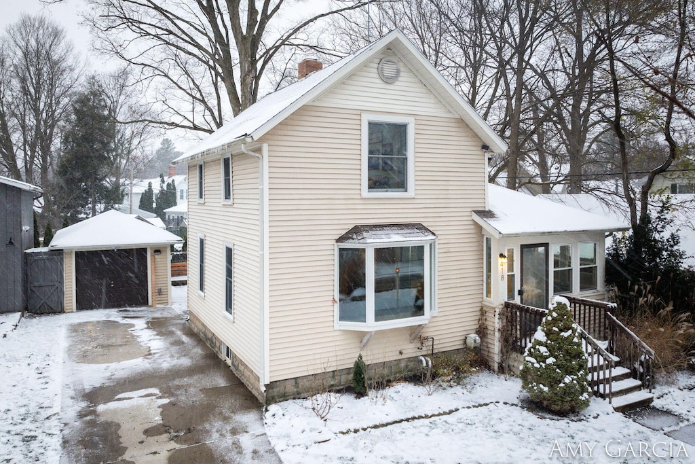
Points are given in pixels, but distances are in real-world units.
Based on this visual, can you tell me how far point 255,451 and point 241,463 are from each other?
1.22 ft

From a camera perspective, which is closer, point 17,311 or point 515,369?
point 515,369

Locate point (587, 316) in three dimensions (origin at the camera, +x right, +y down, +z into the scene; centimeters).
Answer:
(558, 197, 1104)

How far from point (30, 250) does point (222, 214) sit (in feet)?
29.1

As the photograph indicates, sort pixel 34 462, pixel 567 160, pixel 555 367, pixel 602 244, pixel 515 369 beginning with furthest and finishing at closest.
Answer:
pixel 567 160
pixel 602 244
pixel 515 369
pixel 555 367
pixel 34 462

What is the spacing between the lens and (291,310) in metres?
8.55

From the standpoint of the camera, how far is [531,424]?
7801 millimetres

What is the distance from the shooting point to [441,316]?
9.99m

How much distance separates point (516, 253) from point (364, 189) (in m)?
3.95

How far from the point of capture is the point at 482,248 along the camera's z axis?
1048 cm

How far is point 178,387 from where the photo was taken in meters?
9.30

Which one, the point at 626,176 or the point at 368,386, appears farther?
the point at 626,176

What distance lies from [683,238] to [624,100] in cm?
513

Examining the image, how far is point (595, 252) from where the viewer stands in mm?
11859

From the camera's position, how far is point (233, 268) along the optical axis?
32.8ft

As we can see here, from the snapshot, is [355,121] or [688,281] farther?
[688,281]

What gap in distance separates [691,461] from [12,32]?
33.0m

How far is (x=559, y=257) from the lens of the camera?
37.2 feet

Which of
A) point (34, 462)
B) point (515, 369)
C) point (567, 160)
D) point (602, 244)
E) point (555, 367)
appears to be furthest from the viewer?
point (567, 160)

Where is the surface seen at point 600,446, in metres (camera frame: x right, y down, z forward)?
(3.80, 3.21, 7.11)

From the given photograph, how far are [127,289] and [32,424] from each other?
946 cm

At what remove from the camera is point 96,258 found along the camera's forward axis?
16000mm

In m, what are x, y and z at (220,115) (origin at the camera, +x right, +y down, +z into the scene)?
(-5.65, -5.21, 21.19)
